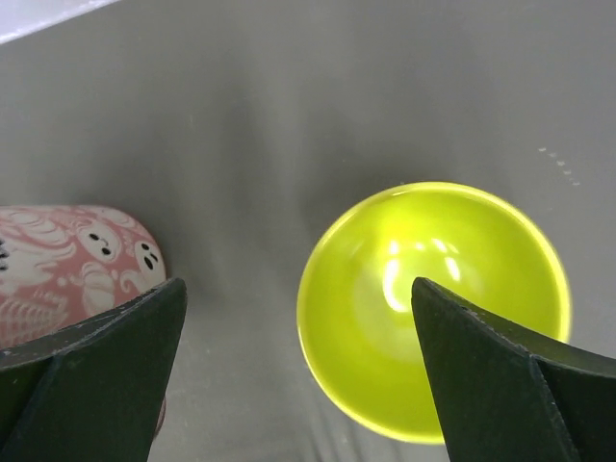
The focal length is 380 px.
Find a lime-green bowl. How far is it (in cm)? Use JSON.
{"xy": [454, 235], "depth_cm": 17.7}
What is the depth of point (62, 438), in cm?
7.3
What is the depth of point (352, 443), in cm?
22.3
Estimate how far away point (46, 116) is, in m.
0.22
